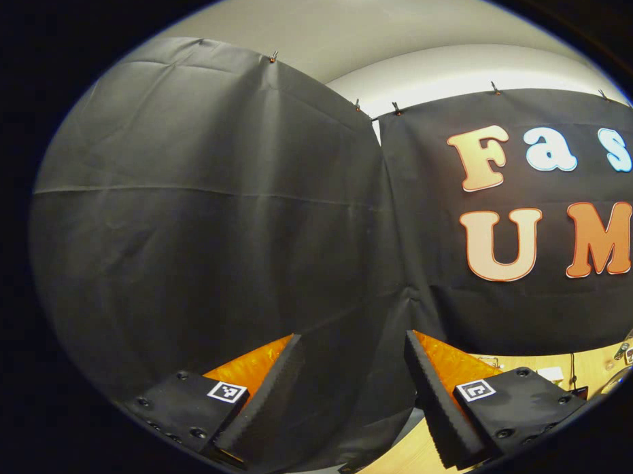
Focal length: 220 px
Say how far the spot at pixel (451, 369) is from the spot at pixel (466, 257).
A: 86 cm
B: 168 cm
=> A: 86 cm
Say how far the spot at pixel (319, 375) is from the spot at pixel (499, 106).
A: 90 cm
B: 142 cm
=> B: 142 cm
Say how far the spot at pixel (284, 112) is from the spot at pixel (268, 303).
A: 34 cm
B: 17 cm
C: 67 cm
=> C: 67 cm
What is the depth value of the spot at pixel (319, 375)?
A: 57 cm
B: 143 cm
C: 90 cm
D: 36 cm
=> A: 57 cm
